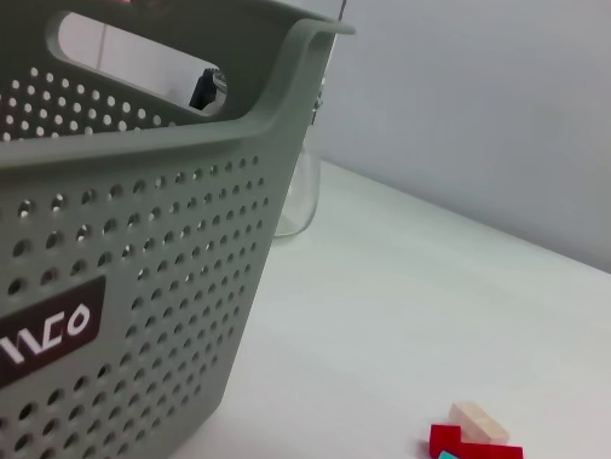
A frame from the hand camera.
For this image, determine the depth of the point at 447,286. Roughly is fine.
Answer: 61 centimetres
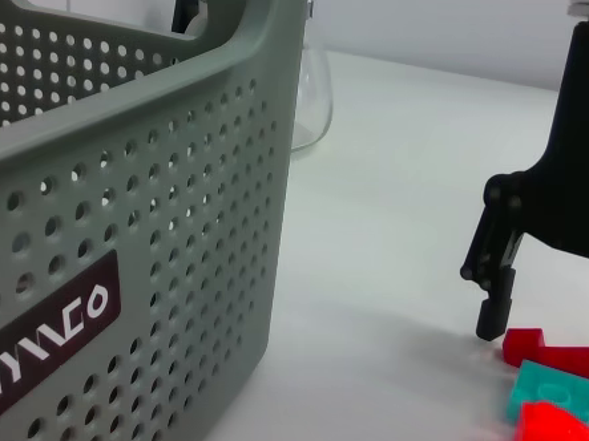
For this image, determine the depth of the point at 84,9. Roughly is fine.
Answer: 56 centimetres
